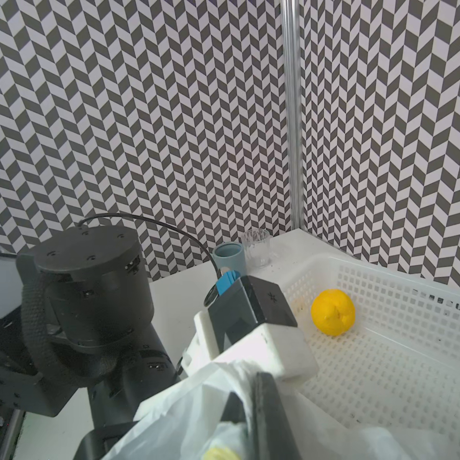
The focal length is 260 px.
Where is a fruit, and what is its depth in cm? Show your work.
Position in the image: (333, 313)
Edge pixels: (317, 328), (349, 296)
Size in the image = √((349 − 317)² + (328 − 296)²) = 45 px
True size ≈ 7.2 cm
Distance from the camera = focal length × true size / size in the image = 260 × 7.2 / 45 = 41.6 cm
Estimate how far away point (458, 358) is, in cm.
35.3
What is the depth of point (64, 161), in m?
0.537
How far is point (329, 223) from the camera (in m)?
0.707
